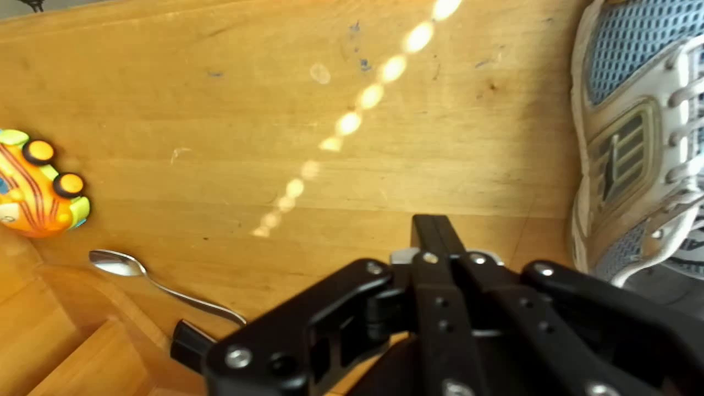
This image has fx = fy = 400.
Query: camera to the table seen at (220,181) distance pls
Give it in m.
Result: It's about 0.396 m away.
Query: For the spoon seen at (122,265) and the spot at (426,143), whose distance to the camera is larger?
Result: It's the spoon seen at (122,265).
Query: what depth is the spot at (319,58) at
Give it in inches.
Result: Its depth is about 12.0 in.
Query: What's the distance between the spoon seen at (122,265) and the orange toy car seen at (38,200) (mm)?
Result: 117 mm
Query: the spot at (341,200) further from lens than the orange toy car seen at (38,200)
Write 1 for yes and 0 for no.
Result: 0
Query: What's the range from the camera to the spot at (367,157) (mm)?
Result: The camera is 337 mm from the spot at (367,157).
